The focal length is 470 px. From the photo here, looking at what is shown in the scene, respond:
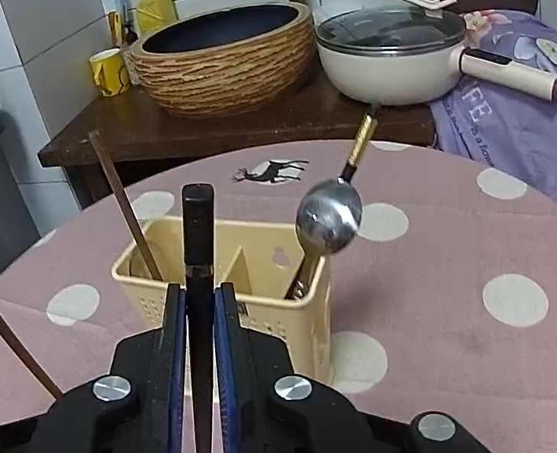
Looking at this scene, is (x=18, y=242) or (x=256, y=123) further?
(x=18, y=242)

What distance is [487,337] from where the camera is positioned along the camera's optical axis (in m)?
0.396

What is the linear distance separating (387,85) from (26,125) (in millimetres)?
776

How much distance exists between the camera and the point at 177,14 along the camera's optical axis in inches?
44.23

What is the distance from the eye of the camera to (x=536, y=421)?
319 mm

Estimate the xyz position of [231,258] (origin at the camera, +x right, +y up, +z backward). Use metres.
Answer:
(-0.036, -0.024, -0.357)

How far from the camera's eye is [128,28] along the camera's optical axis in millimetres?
1092

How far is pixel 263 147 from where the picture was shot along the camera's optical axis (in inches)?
29.26

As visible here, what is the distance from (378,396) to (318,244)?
0.166 m

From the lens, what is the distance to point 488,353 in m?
0.383

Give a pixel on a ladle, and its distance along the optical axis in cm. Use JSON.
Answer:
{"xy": [328, 217], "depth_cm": 29.2}

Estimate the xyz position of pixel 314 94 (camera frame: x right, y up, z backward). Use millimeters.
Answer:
(73, 251, -878)

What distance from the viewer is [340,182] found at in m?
0.298

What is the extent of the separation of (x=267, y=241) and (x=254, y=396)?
0.834 ft

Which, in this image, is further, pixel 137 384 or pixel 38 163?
pixel 38 163

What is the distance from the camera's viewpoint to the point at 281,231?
1.076 feet

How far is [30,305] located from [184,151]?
421mm

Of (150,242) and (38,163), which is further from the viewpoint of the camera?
(38,163)
